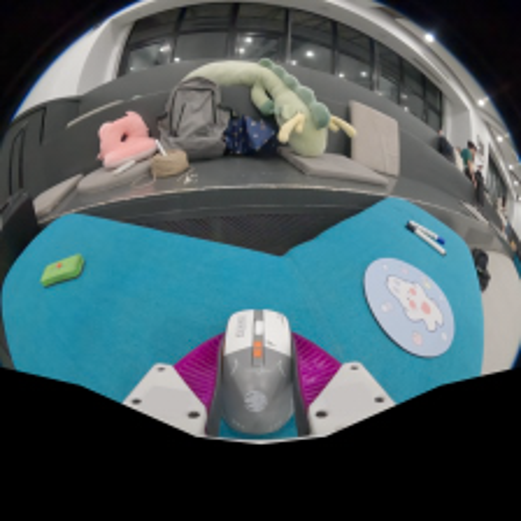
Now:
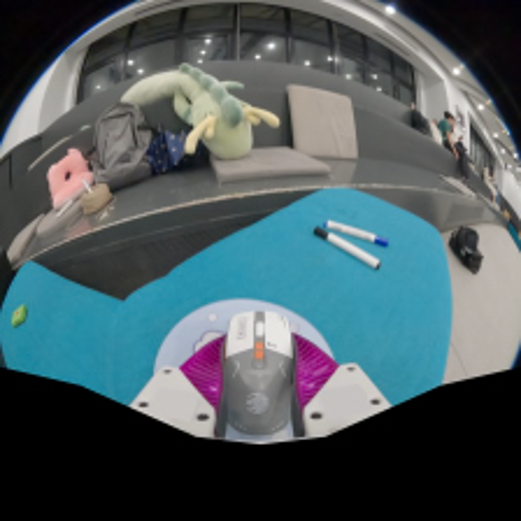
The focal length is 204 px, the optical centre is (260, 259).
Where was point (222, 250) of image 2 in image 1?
[353, 226]
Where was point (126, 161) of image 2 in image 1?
[203, 135]
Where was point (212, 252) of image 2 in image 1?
[347, 226]
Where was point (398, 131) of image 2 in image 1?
[431, 156]
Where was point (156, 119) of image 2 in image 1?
[231, 104]
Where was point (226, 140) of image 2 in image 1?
[309, 139]
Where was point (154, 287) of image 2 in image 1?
[316, 244]
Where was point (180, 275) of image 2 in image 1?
[334, 238]
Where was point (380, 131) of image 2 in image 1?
[416, 154]
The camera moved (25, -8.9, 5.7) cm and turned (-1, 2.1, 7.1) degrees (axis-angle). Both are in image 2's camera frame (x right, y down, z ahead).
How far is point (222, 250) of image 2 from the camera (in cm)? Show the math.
In image 1: (353, 226)
Lens distortion: too large to triangulate
Estimated depth ≈ 36.6 cm
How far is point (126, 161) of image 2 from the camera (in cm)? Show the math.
In image 1: (203, 135)
Lens distortion: too large to triangulate
Estimated depth ≈ 67.6 cm
